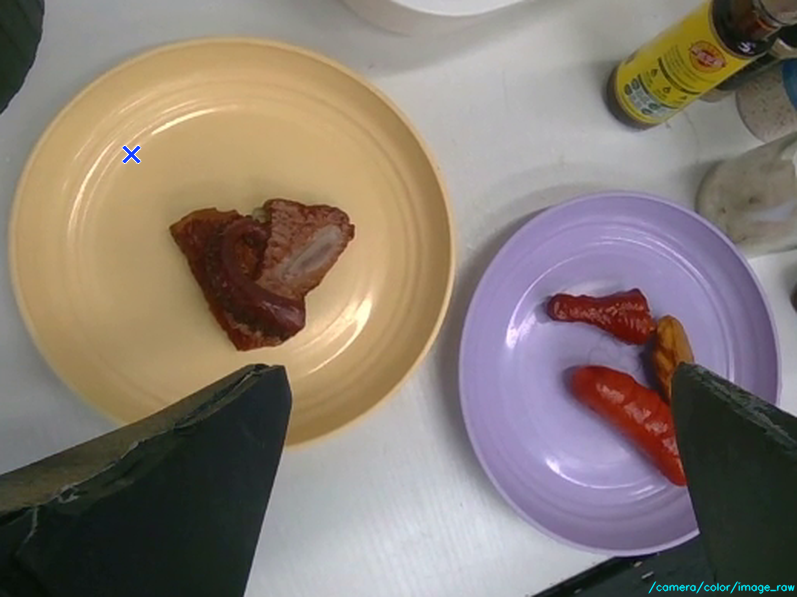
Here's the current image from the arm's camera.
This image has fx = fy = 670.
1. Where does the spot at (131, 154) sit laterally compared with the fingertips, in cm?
16.8 cm left
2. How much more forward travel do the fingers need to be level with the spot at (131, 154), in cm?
17.4 cm
